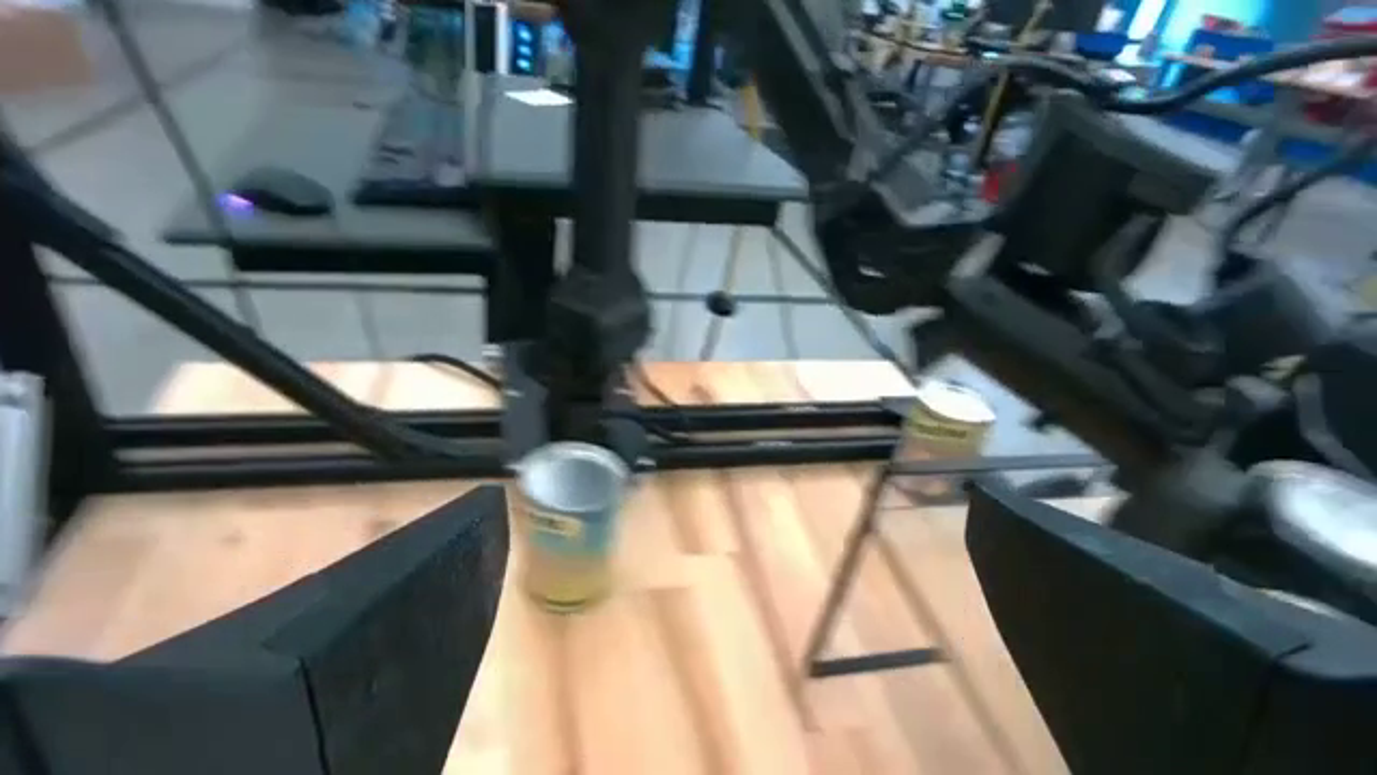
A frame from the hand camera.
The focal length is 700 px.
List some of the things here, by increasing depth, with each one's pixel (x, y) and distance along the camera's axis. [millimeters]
tin can: [571, 498], 443 mm
black computer mouse: [272, 190], 830 mm
black keyboard: [416, 160], 961 mm

